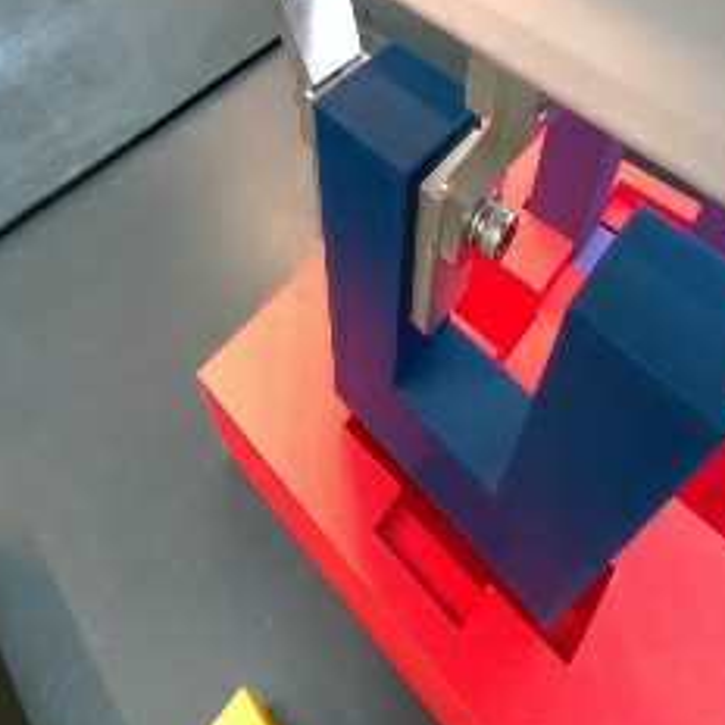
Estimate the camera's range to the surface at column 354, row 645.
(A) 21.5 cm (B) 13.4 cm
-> (A) 21.5 cm
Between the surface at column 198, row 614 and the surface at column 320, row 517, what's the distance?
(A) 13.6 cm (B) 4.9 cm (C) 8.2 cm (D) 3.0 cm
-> (C) 8.2 cm
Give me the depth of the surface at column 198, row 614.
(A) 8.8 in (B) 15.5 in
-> (A) 8.8 in
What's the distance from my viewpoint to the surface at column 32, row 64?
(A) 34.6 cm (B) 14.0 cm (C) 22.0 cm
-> (A) 34.6 cm
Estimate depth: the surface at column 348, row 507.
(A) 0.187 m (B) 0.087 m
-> (A) 0.187 m
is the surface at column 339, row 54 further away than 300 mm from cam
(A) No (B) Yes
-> (A) No
